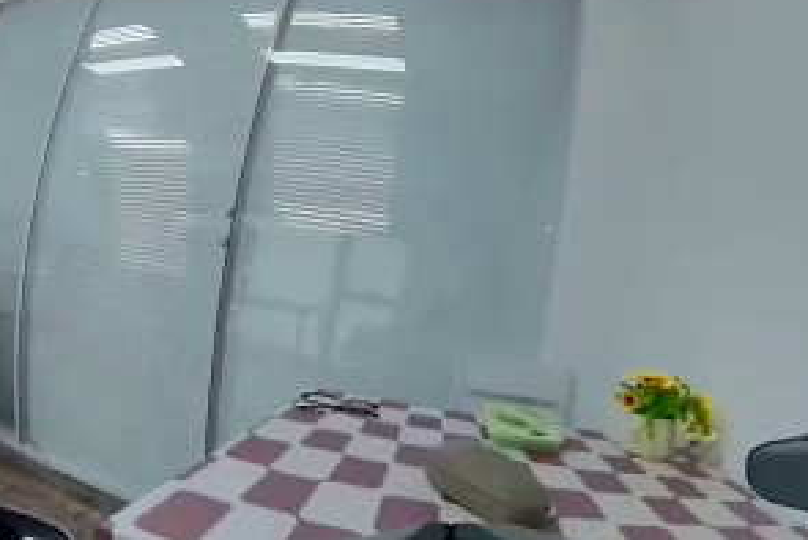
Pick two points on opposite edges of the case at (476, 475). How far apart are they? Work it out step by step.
True size ≈ 15.8 cm
Opposite edges: (430, 450), (552, 517)
Size in pixels = sqrt((552 - 430)^2 + (517 - 450)^2) = 139 px
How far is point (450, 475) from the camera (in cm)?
44.4
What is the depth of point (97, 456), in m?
1.369
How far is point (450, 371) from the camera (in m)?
1.313
